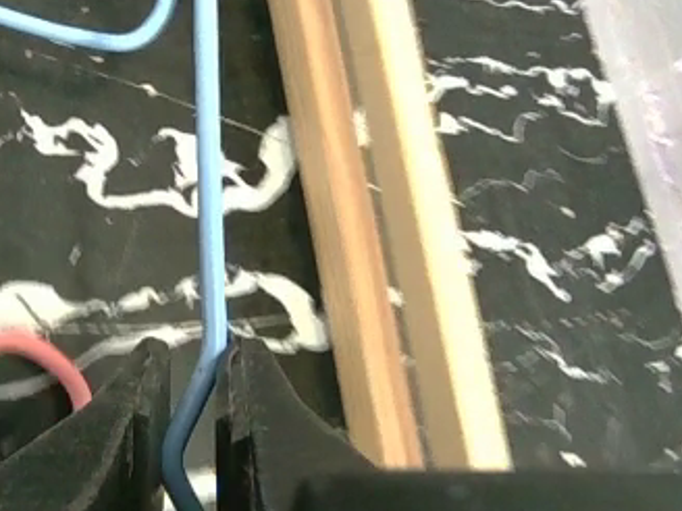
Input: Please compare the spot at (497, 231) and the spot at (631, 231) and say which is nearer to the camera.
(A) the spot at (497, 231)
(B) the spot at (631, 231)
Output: A
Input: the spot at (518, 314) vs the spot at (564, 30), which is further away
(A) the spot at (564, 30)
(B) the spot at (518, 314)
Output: A
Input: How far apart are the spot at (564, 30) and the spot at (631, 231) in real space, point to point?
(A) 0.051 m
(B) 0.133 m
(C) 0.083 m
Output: C
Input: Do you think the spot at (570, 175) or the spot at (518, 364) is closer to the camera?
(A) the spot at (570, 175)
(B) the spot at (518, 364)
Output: B
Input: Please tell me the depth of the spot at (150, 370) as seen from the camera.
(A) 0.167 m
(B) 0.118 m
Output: B
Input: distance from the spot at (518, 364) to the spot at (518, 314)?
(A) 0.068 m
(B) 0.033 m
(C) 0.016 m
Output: C
